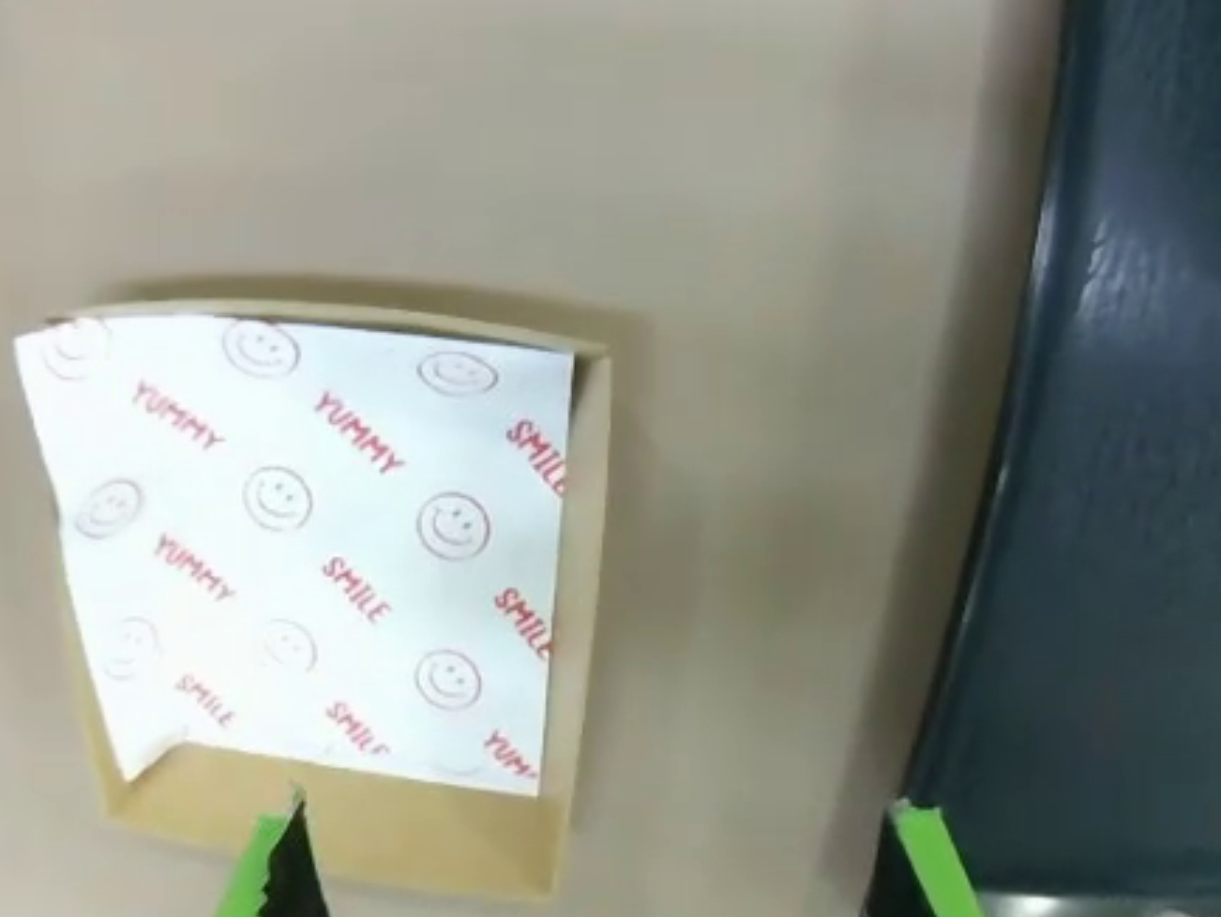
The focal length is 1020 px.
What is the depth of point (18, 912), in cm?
33.1
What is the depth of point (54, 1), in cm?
20.7
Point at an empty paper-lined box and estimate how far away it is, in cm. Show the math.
Location: (319, 561)
Endpoints: (65, 576), (593, 614)
Apparent size = √((593 - 65)² + (614 - 576)²) = 529 px
Real size ≈ 13.5 cm
Depth = focal length × real size / apparent size = 1020 × 13.5 / 529 = 26.0 cm
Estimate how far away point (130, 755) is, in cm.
26.9
